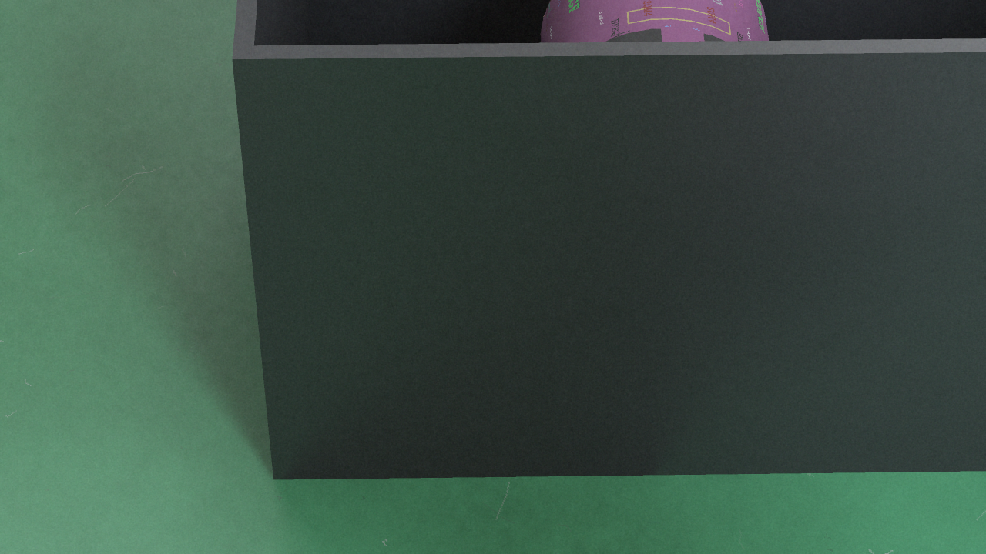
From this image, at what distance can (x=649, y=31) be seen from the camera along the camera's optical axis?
73.8 centimetres

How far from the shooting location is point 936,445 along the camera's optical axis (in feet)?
2.425

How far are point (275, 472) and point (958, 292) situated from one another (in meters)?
0.213

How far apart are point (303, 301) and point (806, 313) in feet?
0.471

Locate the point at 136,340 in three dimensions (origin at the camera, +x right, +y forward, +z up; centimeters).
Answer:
(-11.5, 78.5, -2.1)

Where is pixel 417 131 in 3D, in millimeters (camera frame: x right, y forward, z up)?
(-20, 642, 39)

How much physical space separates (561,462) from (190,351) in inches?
5.07

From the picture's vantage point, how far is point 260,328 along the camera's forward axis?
0.696 metres

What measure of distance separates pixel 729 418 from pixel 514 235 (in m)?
0.103

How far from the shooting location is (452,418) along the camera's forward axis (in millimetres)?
726

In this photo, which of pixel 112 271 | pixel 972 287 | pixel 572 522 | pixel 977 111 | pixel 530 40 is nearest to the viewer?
pixel 977 111

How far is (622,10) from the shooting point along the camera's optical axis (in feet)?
2.460

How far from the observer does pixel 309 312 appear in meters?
0.691

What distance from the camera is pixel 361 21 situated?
867 millimetres

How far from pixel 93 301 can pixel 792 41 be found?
27.7 centimetres

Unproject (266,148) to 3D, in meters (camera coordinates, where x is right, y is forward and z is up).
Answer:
(-0.060, 0.645, 0.034)

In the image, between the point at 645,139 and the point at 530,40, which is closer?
the point at 645,139

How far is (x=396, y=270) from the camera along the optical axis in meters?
0.680

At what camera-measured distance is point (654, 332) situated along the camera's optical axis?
0.700m

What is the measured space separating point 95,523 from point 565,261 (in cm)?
17.0

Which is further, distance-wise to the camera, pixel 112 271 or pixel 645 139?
pixel 112 271

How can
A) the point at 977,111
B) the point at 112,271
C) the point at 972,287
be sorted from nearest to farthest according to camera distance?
the point at 977,111 → the point at 972,287 → the point at 112,271
